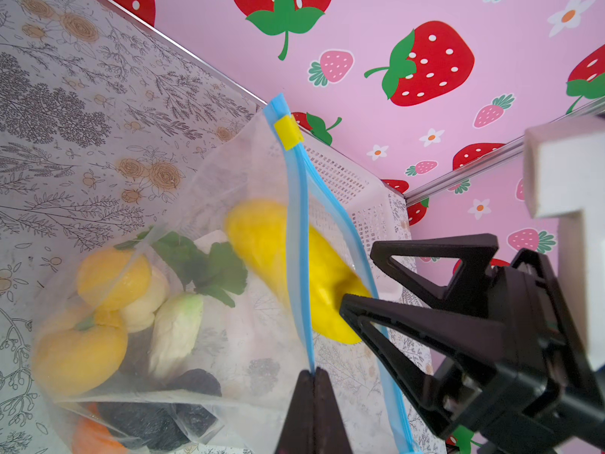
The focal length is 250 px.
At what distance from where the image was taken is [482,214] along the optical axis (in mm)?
755

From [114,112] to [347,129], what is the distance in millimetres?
504

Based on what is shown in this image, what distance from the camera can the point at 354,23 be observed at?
48.0cm

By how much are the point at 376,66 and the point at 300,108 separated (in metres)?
0.189

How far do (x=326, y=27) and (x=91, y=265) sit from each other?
1.671 ft

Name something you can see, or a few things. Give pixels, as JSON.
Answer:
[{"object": "light-blue zipper", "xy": [297, 220]}]

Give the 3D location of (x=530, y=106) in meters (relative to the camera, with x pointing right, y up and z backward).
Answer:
(0.570, 0.281, -0.619)

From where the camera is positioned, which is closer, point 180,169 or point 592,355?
point 592,355

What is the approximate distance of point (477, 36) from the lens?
0.494 meters

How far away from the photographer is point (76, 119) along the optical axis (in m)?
0.351

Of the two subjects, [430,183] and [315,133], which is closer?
[315,133]

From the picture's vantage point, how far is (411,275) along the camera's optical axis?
7.50 inches

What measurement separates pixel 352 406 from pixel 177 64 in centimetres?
67.6

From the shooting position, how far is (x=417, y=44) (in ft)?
1.665

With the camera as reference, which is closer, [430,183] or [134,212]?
[134,212]

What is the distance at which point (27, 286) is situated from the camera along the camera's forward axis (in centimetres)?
27.3

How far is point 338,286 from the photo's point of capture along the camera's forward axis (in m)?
0.163

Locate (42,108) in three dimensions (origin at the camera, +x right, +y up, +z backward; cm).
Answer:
(-31.6, 13.6, -33.3)
